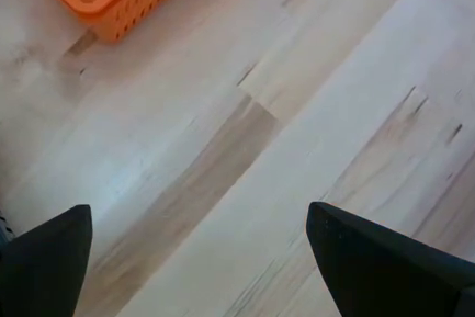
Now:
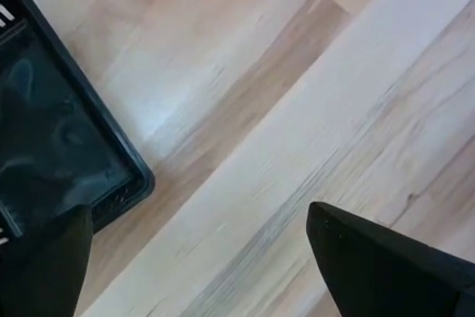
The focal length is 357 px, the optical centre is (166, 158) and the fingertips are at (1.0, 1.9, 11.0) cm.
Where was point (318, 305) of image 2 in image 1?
out of view
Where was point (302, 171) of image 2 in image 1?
[235, 287]
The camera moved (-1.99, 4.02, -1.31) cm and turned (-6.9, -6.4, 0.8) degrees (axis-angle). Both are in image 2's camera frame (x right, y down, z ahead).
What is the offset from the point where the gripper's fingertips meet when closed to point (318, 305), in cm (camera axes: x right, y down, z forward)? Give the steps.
In image 1: out of view, so can't triangulate
Estimated depth ~ 21.1 cm
Right of the camera ~ 9.1 cm
Down from the camera ~ 8.8 cm
From the fingertips = (right, down, depth) - fingertips = (9.1, 8.8, 21.1) - (1.0, 1.9, 11.0) = (8.1, 6.9, 10.1) cm
Would the fingertips close on that exact spot? no
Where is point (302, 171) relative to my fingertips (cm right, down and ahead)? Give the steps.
In image 1: (235, 287)
Lens distortion: small
Corrected for the turn = (235, 287) rotated by (6.9, 6.4, -0.8) degrees = (276, 242)
Parallax in y = 242 - 171 = 71 px
Pixels from centre = 242 - 158 = 84 px
Depth = (focal length * move down - pixels from centre * move ahead) / parallax = (357 * 4.02 - 84 * (-1.31)) / 71 = (1435.14 - (-110.04)) / 71 = 1545.18 / 71 = 21.8 cm
Right of the camera = (x - centre x) * depth / focal length = (302 - 166) * 21.8 / 357 = 8.3 cm
Down from the camera = (y - centre y) * depth / focal length = (171 - 158) * 21.8 / 357 = 0.8 cm
From the fingertips = (right, down, depth) - fingertips = (8.3, 0.8, 21.8) - (1.0, 1.9, 11.0) = (7.3, -1.1, 10.8) cm
Would the fingertips close on that exact spot? no
